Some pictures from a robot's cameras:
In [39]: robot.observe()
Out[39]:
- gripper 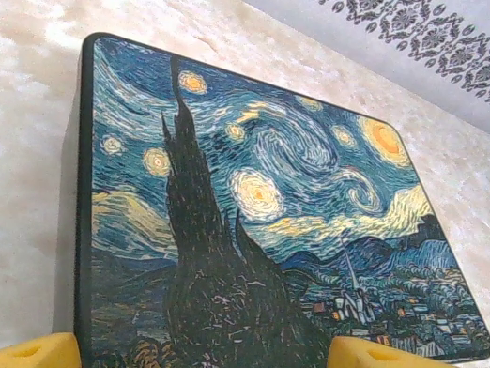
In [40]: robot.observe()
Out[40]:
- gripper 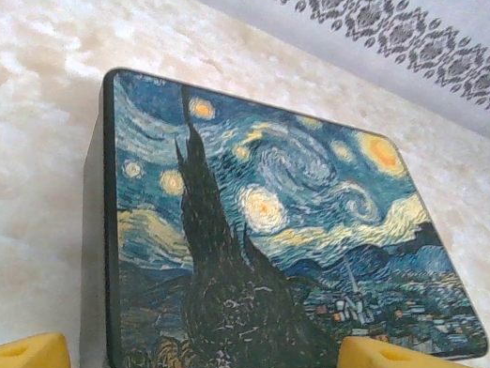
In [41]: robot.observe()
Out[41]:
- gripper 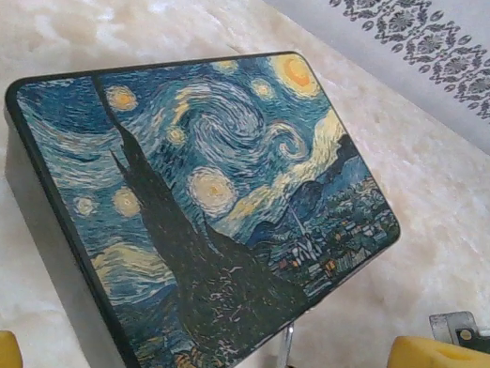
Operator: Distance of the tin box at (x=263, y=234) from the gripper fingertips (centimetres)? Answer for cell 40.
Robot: About 11.4 centimetres.
